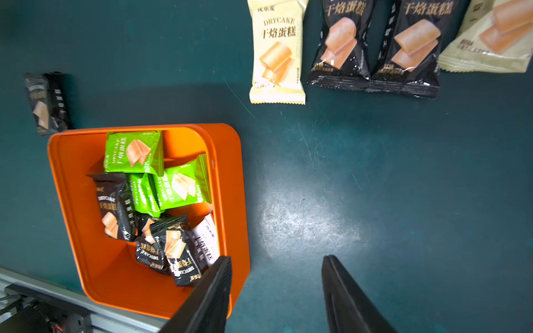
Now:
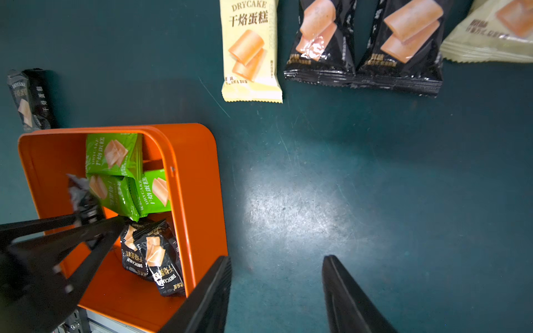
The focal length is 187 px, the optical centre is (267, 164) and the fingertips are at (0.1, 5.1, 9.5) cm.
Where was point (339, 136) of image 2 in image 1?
[354, 132]
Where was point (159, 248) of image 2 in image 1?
[179, 241]
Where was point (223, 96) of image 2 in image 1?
[249, 98]
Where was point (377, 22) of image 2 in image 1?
[388, 38]
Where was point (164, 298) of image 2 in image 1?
[180, 288]
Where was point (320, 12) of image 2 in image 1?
[343, 29]
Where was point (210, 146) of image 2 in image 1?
[236, 143]
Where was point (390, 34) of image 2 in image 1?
[399, 48]
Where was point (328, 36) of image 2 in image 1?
[349, 49]
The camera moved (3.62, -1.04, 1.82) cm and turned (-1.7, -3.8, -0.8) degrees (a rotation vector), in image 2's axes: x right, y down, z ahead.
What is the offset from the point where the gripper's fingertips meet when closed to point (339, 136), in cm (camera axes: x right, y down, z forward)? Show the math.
Match in image 1: (354, 132)
Lens distortion: small
Corrected for the turn = (354, 132) rotated by (1.7, 3.8, 0.8) degrees = (371, 126)
Disparity in x = 371 - 339 = 32 px
Pixels from centre = 371 - 267 = 104 px
Depth = (focal length × move right - pixels from centre × move ahead) / disparity = (187 × 3.62 - 104 × 1.82) / 32 = (676.94 - 189.28) / 32 = 487.66 / 32 = 15.2 cm
Right of the camera = (x - centre x) × depth / focal length = (339 - 267) × 15.2 / 187 = 5.9 cm
Down from the camera = (y - centre y) × depth / focal length = (136 - 164) × 15.2 / 187 = -2.3 cm
From the fingertips = (right, down, depth) - fingertips = (5.9, -2.3, 15.2) - (0.1, 5.1, 9.5) = (5.8, -7.4, 5.7) cm
Is that point where the fingertips would close? no
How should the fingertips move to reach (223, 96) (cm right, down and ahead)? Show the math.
Match in image 1: (249, 98)
Lens distortion: small
Corrected for the turn = (249, 98) rotated by (1.7, 3.8, 0.8) degrees = (262, 92)
Disparity in x = 262 - 223 = 39 px
Pixels from centre = 262 - 267 = -5 px
Depth = (focal length × move right - pixels from centre × move ahead) / disparity = (187 × 3.62 - (-5) × 1.82) / 39 = (676.94 - (-9.1)) / 39 = 686.04 / 39 = 17.6 cm
Right of the camera ≈ -4.2 cm
Down from the camera ≈ -6.0 cm
From the fingertips = (right, down, depth) - fingertips = (-4.2, -6.0, 17.6) - (0.1, 5.1, 9.5) = (-4.3, -11.1, 8.1) cm
Is that point where the fingertips would close? no
